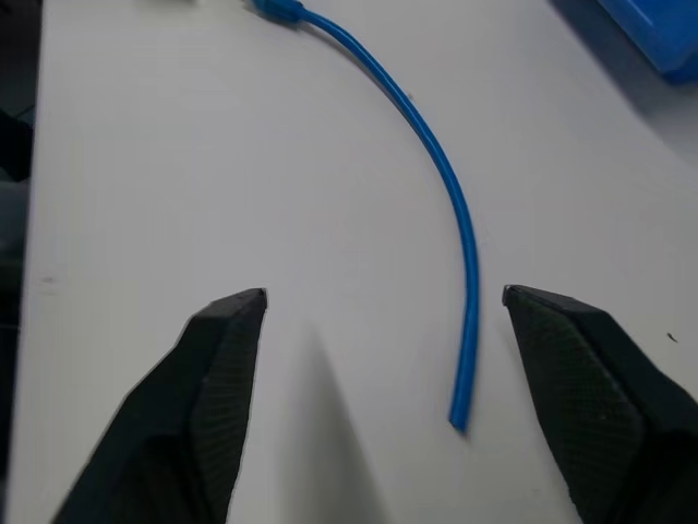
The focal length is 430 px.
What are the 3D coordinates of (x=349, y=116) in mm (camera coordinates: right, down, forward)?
(2, -65, 190)

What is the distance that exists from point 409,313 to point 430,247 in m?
0.03

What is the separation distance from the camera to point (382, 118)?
186 mm

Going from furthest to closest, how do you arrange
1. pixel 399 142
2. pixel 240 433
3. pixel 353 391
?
1. pixel 399 142
2. pixel 353 391
3. pixel 240 433

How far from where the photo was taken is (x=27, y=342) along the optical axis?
150 mm

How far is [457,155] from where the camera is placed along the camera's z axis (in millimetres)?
172

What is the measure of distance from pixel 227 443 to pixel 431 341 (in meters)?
0.08

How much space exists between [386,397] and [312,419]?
2.3 centimetres

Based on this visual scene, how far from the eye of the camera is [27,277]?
0.532 ft

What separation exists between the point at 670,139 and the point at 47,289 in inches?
9.71

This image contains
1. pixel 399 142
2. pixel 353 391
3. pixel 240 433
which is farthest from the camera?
pixel 399 142

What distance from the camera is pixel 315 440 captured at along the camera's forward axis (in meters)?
0.13

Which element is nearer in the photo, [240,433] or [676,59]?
[240,433]

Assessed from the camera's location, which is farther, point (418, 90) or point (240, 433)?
point (418, 90)

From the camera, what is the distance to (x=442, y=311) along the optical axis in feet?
0.46

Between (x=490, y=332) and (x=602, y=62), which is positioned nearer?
(x=490, y=332)

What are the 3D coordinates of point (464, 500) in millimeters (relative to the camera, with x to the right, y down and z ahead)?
(32, 63, 114)

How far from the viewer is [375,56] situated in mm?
203

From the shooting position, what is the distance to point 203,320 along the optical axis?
0.08m

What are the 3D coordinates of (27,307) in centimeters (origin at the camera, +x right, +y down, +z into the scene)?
(-11.7, 1.6, 15.7)

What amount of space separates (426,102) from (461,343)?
0.11 metres

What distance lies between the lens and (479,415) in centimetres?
12.3

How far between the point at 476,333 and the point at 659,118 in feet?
0.41
